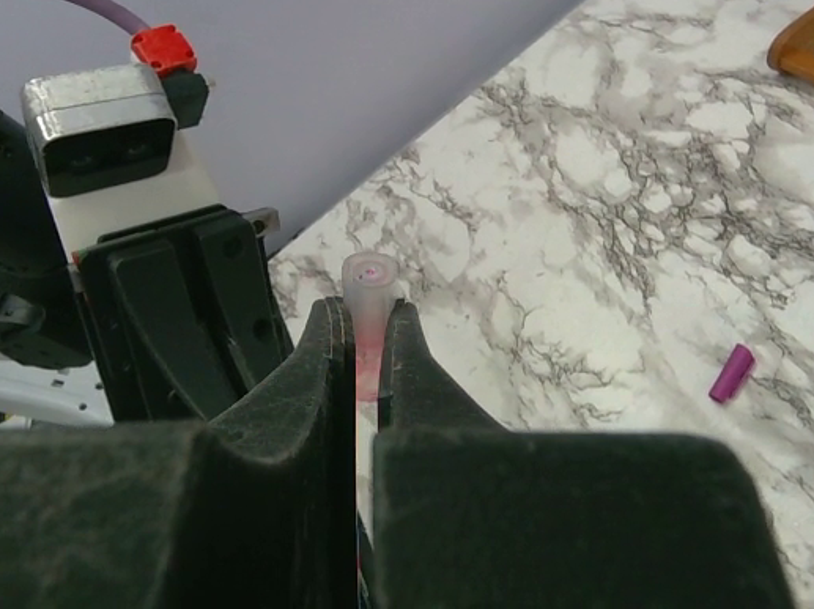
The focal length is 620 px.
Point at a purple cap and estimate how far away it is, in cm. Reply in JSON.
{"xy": [737, 365], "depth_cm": 41.2}
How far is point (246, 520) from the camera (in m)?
0.042
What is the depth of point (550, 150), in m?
0.629
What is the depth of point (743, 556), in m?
0.030
